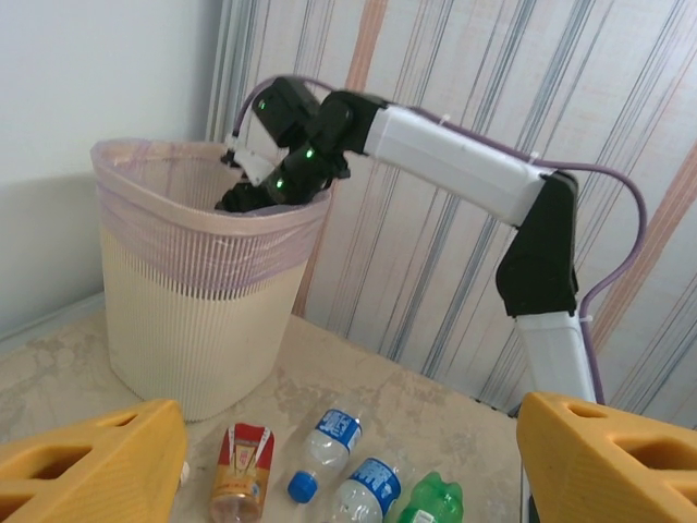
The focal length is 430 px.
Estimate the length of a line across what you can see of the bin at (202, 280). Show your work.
Physical size ~ 36.9 cm
Edge pixels: (135, 392), (221, 145)
Apparent size = sqrt((221 - 135)**2 + (392 - 145)**2) = 262 px
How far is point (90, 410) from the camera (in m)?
0.526
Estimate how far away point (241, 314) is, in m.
0.495
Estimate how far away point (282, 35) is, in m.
0.753
